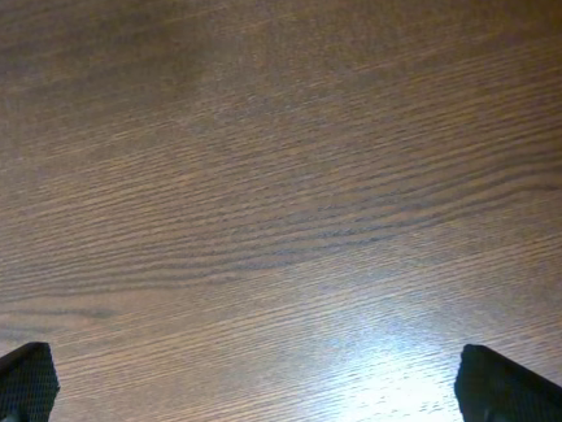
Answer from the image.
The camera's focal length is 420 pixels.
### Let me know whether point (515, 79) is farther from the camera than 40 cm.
no

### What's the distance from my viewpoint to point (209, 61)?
approximately 23.2 cm

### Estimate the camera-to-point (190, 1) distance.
approximately 22.9 cm

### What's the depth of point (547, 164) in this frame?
approximately 25.3 cm

